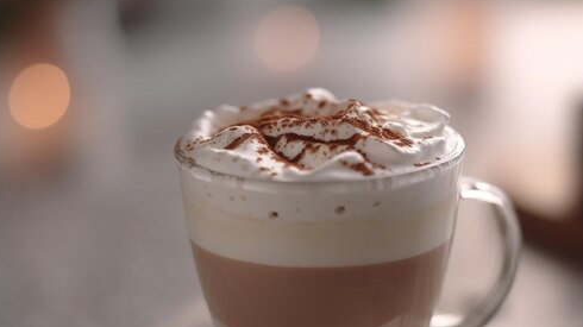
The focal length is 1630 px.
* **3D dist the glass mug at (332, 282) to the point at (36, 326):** 0.234 meters.
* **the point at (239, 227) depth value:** 0.527 meters.
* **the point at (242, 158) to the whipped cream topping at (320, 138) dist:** 0.031 meters.
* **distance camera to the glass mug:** 0.525 meters.
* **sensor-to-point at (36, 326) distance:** 0.720 meters.
